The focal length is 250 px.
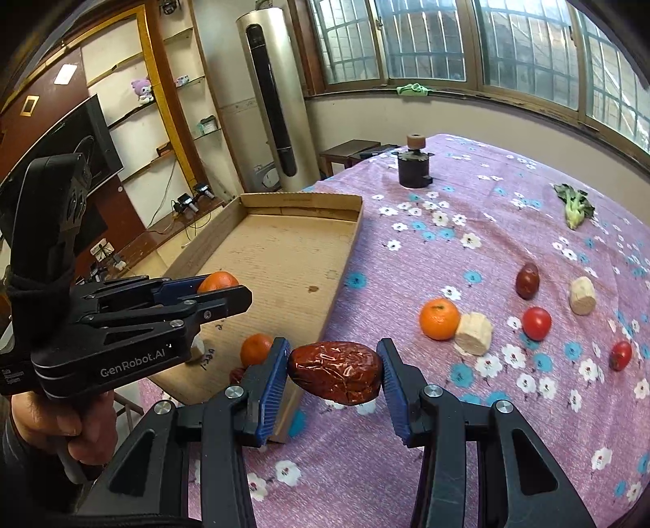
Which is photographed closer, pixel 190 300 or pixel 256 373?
pixel 256 373

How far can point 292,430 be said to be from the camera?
0.165 metres

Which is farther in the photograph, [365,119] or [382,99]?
[365,119]

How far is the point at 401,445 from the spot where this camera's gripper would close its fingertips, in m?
0.097

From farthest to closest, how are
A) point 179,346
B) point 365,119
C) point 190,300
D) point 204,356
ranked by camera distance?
point 365,119, point 204,356, point 190,300, point 179,346

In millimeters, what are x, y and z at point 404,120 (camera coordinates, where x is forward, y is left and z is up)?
(1283, -453, 989)

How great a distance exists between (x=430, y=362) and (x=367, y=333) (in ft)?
0.203

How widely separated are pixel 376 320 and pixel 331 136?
6.520ft

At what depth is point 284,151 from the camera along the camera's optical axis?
175.3cm

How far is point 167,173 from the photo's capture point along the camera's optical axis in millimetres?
1551

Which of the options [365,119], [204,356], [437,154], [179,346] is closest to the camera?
[179,346]

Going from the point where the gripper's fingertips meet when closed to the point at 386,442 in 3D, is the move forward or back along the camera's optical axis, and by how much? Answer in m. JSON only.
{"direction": "forward", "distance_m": 0.021}

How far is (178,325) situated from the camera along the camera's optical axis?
3.74 inches

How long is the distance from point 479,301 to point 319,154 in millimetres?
1581

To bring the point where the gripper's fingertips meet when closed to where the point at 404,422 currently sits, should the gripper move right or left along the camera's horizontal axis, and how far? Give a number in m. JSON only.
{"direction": "right", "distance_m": 0.023}

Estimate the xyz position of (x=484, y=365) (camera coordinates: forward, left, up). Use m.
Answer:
(0.173, -0.129, -0.072)

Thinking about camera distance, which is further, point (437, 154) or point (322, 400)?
point (437, 154)

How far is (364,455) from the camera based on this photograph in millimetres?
146

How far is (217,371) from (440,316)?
0.201 metres

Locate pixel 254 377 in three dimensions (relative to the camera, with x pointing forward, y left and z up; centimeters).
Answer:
(8.7, 2.9, -3.7)

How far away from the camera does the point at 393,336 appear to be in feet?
0.699

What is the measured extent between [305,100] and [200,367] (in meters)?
2.235

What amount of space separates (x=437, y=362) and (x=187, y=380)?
0.745 ft

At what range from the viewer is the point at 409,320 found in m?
0.222

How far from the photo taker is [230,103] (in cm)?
153.8

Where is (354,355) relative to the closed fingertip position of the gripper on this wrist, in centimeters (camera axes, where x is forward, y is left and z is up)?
(-2.6, -0.9, 0.5)

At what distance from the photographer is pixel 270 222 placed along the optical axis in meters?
0.364
